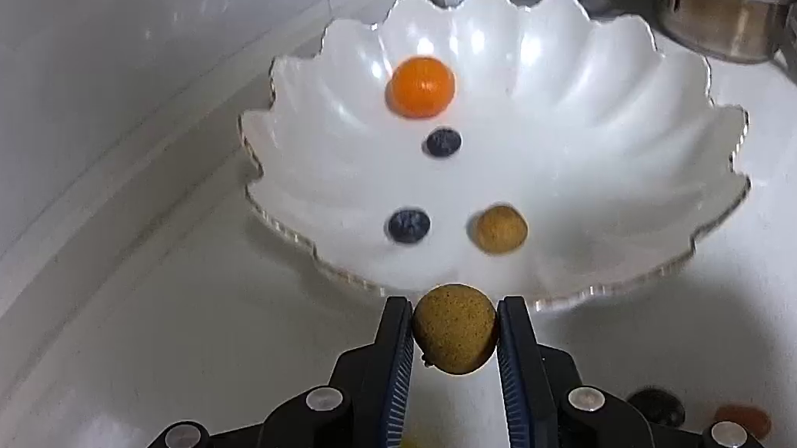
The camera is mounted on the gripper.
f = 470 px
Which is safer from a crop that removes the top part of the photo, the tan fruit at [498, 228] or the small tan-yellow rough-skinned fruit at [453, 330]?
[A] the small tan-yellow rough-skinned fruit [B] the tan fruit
A
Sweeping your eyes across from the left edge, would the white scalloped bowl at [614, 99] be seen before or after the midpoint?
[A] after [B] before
A
